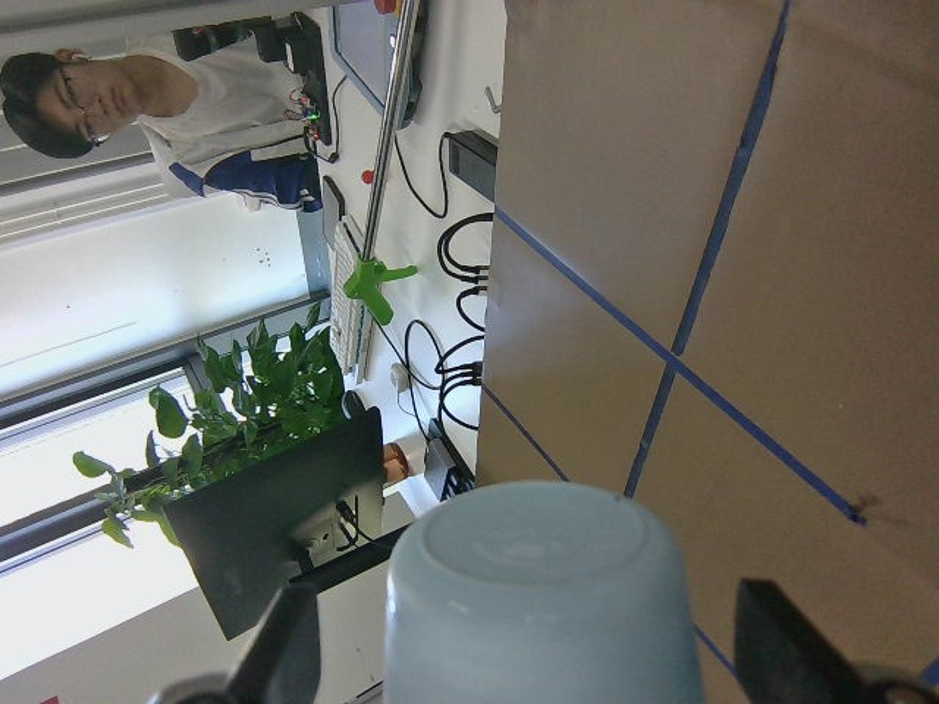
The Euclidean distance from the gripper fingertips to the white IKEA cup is 46 millimeters.
